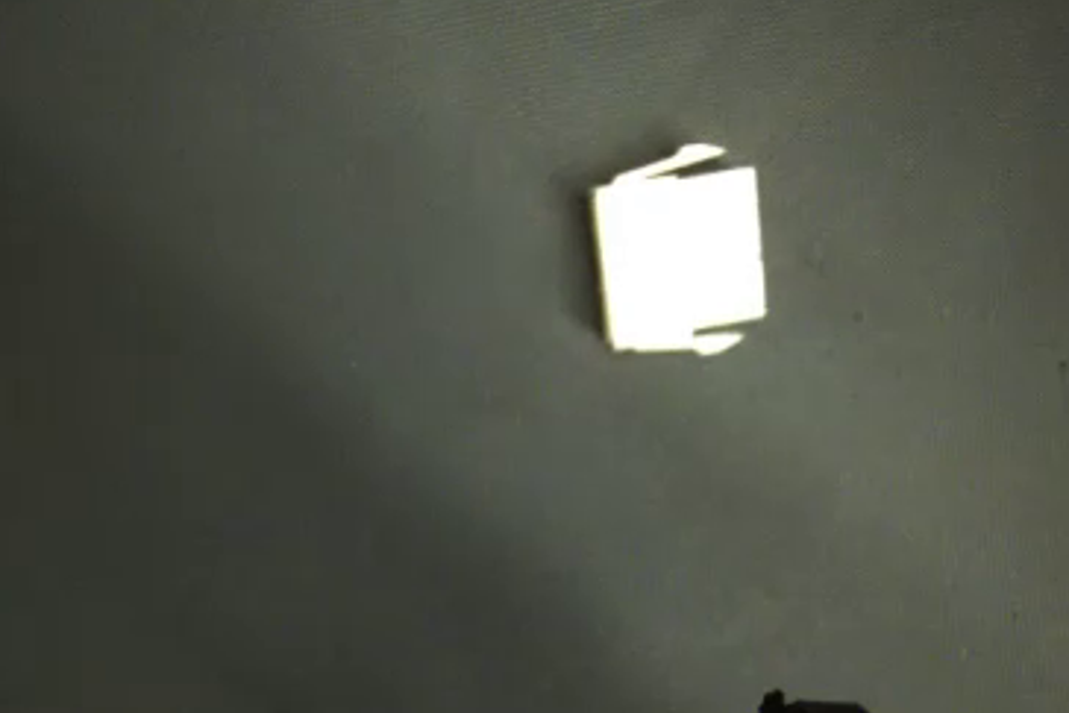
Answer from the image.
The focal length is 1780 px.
How broad is the terminal located at (679, 259)?
1) 4.8 cm
2) 9.8 cm
3) 2.3 cm
3)
